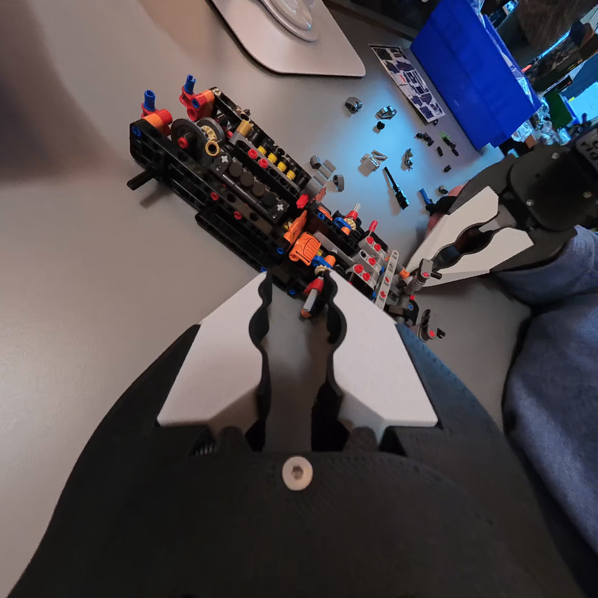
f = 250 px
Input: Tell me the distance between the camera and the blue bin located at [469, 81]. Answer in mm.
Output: Roughly 501 millimetres.
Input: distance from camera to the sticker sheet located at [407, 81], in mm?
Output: Roughly 459 millimetres.
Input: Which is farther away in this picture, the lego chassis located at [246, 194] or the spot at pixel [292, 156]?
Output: The spot at pixel [292, 156].
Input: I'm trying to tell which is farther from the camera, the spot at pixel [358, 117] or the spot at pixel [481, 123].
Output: The spot at pixel [481, 123].
